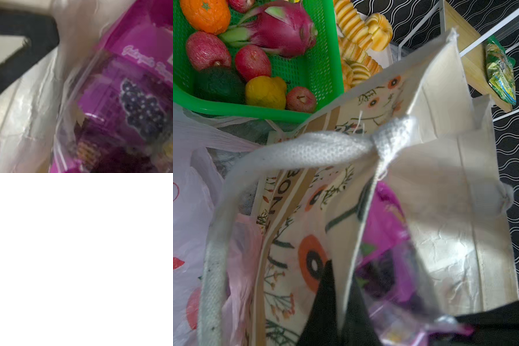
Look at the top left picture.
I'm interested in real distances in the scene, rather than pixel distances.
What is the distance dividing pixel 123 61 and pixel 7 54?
0.06 m

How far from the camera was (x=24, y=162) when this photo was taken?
15.5 centimetres

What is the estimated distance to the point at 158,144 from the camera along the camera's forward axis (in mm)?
99

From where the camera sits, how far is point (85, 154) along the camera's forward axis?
0.10 meters

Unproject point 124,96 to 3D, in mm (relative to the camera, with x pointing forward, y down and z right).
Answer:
(98, 4, 17)

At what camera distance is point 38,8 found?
0.10m

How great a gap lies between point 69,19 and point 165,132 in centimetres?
6.9

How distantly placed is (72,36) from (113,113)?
50 mm

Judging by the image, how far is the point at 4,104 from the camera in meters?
0.12

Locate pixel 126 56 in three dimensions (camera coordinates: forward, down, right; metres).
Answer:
(0.101, -0.013, 0.018)

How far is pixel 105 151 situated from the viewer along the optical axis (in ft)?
0.32

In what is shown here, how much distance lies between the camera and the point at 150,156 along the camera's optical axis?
0.10 meters

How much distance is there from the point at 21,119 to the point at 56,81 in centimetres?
2.8

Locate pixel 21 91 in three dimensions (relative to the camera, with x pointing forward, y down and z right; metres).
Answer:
(0.124, 0.002, -0.036)

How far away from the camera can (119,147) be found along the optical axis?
0.10 metres

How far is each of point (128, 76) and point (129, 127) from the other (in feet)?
0.07

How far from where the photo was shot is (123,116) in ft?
0.32
